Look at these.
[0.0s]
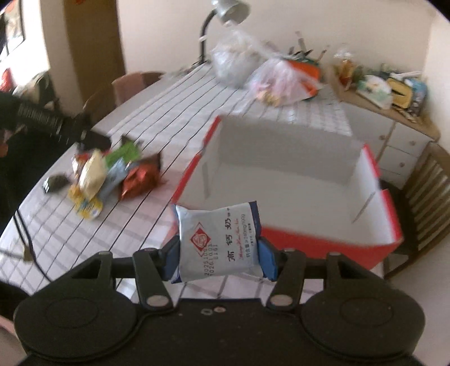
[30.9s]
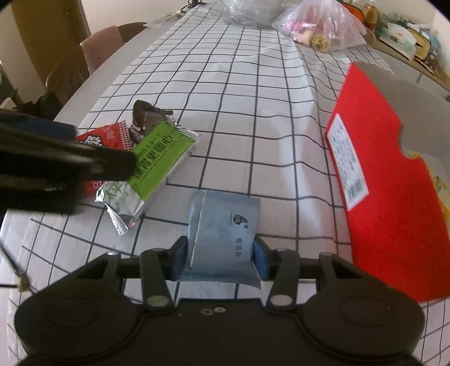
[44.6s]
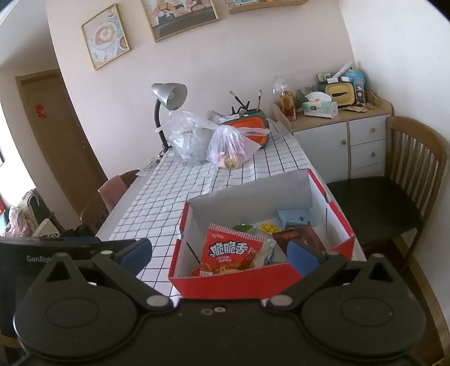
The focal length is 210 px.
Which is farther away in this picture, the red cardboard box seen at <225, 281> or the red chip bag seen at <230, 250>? The red chip bag lies farther out.
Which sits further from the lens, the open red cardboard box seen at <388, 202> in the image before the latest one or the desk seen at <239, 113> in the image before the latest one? The desk is the more distant one.
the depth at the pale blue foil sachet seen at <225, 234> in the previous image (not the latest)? Close to 0.122 m.
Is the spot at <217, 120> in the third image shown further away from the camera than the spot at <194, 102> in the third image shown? No.
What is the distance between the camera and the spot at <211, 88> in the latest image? It's 1.094 m away.
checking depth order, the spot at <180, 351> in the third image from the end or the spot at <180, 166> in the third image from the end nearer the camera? The spot at <180, 351> in the third image from the end is closer.
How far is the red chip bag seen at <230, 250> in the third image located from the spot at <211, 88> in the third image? Around 1.022 m.
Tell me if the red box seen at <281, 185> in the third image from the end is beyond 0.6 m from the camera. No.
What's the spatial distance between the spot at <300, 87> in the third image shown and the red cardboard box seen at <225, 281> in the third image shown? The distance is about 1.100 m.
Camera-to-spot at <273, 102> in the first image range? It's 0.606 m away.
